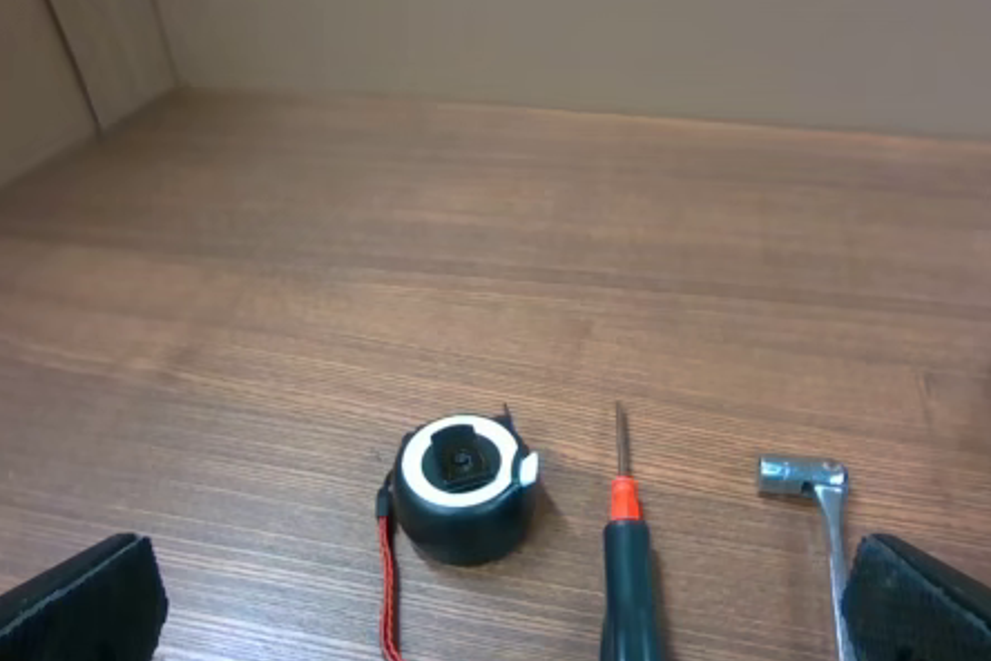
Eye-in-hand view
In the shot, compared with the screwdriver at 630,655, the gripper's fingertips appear higher.
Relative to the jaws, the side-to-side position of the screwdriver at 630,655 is 3.8 cm right.
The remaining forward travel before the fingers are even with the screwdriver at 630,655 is 8.5 cm.
